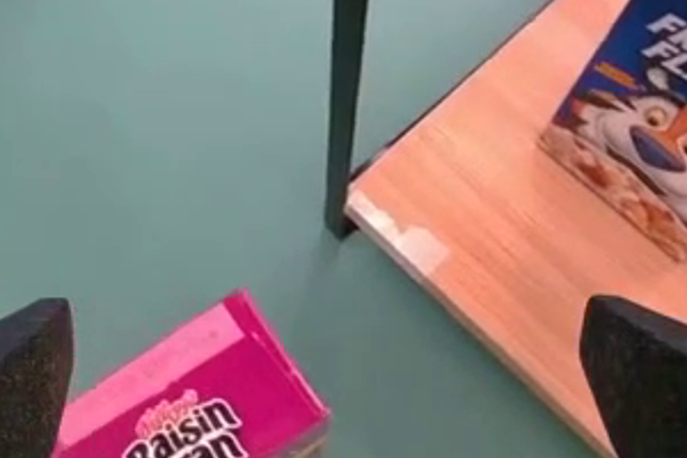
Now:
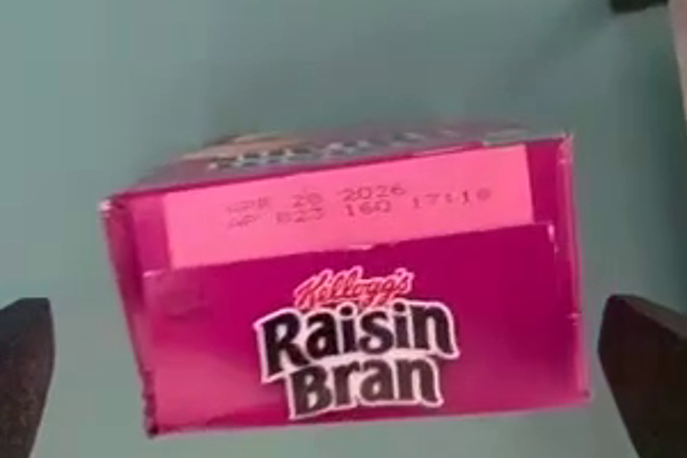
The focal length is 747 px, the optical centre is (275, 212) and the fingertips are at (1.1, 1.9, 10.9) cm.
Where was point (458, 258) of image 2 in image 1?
[215, 371]
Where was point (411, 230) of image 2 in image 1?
[182, 369]
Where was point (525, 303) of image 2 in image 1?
[262, 378]
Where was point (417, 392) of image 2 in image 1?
[229, 454]
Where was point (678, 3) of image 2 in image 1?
[348, 210]
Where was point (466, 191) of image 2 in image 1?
[203, 337]
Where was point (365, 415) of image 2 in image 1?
out of view
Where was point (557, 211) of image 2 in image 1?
[258, 326]
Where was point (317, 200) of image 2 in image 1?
[129, 378]
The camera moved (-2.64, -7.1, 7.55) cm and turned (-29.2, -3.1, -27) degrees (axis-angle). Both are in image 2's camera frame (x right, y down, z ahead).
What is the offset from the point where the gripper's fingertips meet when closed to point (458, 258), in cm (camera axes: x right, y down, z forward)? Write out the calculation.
Match in image 1: (215, 371)
Lens distortion: small
With the camera's turn undone = (215, 371) rotated by (29.2, 3.1, 27) degrees = (278, -41)
Parallax in y = -41 - 258 = -299 px
Pixels from centre = -41 - 212 = -253 px
Depth = (focal length · move down - pixels from centre · move ahead) / parallax = (747 · (-7.1) - (-253) · 7.55) / (-299) = (-5303.7 - (-1910.15)) / (-299) = -3393.55 / (-299) = 11.3 cm
Right of the camera = (x - centre x) · depth / focal length = (458 - 275) · 11.3 / 747 = 2.8 cm
Down from the camera = (y - centre y) · depth / focal length = (258 - 212) · 11.3 / 747 = 0.7 cm
Offset = (right, down, depth) - fingertips = (2.8, 0.7, 11.3) - (1.1, 1.9, 10.9) = (1.7, -1.2, 0.4) cm
Would the fingertips close on that exact spot? maybe
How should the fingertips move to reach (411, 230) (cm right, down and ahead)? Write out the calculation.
Match in image 1: (182, 369)
Lens distortion: small
With the camera's turn undone = (182, 369) rotated by (29.2, 3.1, 27) degrees = (248, -59)
Parallax in y = -59 - 230 = -289 px
Pixels from centre = -59 - 212 = -271 px
Depth = (focal length · move down - pixels from centre · move ahead) / parallax = (747 · (-7.1) - (-271) · 7.55) / (-289) = (-5303.7 - (-2046.05)) / (-289) = -3257.65 / (-289) = 11.3 cm
Right of the camera = (x - centre x) · depth / focal length = (411 - 275) · 11.3 / 747 = 2.1 cm
Down from the camera = (y - centre y) · depth / focal length = (230 - 212) · 11.3 / 747 = 0.3 cm
Offset = (right, down, depth) - fingertips = (2.1, 0.3, 11.3) - (1.1, 1.9, 10.9) = (1.0, -1.6, 0.4) cm
Would the fingertips close on that exact spot? maybe
